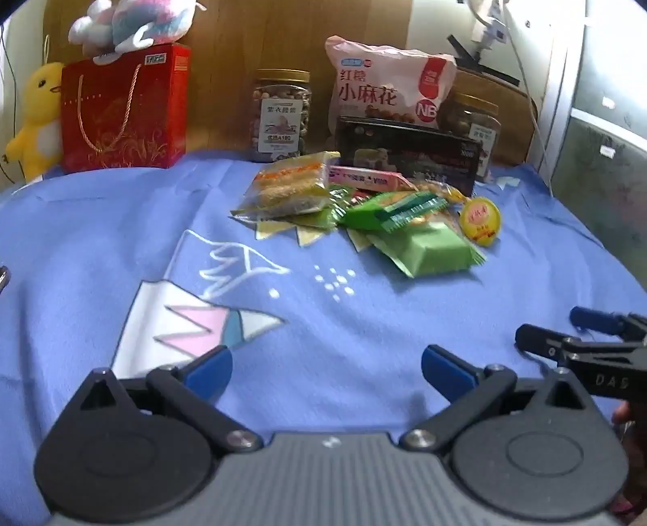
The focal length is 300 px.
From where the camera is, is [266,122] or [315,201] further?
[266,122]

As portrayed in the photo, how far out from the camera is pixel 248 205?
288mm

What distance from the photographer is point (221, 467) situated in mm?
47

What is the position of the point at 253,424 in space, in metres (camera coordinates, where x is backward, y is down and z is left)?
(-0.135, 0.081, 0.036)

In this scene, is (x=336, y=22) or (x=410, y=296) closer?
(x=410, y=296)

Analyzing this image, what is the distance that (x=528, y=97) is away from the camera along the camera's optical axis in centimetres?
54.2

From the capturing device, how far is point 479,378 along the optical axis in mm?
87

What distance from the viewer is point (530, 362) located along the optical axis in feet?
0.671

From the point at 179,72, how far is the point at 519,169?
30.84 inches

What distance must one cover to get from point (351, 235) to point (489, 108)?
0.482m

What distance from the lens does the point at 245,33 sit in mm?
372

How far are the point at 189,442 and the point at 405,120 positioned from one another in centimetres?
51.5

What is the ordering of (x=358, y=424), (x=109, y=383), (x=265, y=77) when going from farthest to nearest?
(x=265, y=77), (x=358, y=424), (x=109, y=383)

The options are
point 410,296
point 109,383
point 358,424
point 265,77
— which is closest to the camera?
point 109,383

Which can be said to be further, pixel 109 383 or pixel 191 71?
pixel 191 71

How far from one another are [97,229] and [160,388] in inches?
9.03

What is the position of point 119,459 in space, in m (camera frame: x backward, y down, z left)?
(-0.041, 0.039, 0.042)

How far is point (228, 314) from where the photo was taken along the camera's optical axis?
187 millimetres

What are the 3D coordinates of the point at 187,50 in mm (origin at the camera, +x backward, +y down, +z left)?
(-308, -294, 188)

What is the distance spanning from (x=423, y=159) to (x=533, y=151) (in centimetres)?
51.1

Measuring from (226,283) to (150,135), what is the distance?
273 millimetres

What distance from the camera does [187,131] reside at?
0.443 meters

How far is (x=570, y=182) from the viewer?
0.534 m
